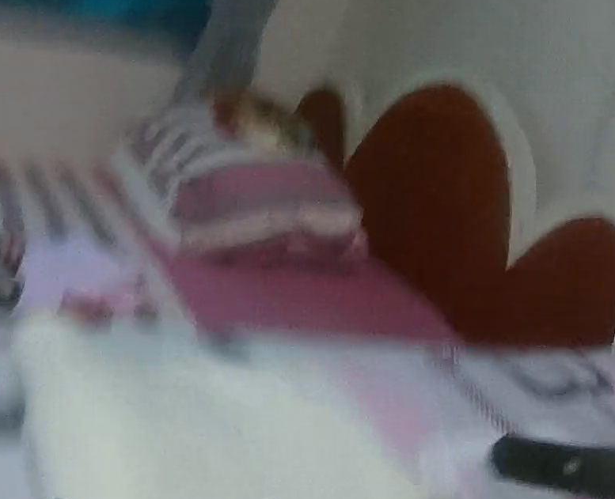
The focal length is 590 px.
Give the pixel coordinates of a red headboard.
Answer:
[440, 187]

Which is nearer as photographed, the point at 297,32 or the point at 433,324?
the point at 433,324

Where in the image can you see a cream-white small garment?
(187, 440)

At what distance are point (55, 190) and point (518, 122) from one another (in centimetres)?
122.2

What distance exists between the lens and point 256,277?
4.431ft

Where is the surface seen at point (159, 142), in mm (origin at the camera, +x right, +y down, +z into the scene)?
(-396, -305, 1590)

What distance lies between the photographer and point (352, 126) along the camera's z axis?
1871mm

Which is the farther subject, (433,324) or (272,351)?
(433,324)

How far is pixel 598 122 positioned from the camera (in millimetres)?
1277

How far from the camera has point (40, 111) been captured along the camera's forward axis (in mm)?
1669

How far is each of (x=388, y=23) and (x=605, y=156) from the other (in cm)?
92.0

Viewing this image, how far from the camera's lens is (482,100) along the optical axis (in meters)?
1.472

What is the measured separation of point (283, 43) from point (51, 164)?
908 mm

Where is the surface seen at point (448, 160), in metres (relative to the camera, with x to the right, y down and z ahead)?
(0.382, -0.248, 1.549)

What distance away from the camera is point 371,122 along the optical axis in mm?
1798

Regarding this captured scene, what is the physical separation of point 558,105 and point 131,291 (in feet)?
3.658

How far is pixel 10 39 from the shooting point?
155.1 cm

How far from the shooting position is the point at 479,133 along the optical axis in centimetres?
147.8

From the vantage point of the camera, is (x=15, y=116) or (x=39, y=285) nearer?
(x=39, y=285)
